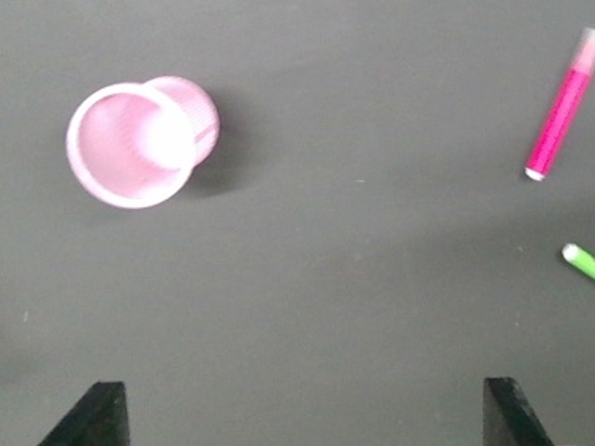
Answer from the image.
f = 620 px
### How far in front of the end effector tip, along its axis, is the pale pink translucent plastic cup located at [140, 138]? In inches, please.
About 14.8 inches.

### The gripper tips — how far from the pink marker located at [592, 43]? In inches, please.
About 17.6 inches.

### Looking at this frame, should the TCP go left to align with the pale pink translucent plastic cup located at [140, 138]? True or false?
True.

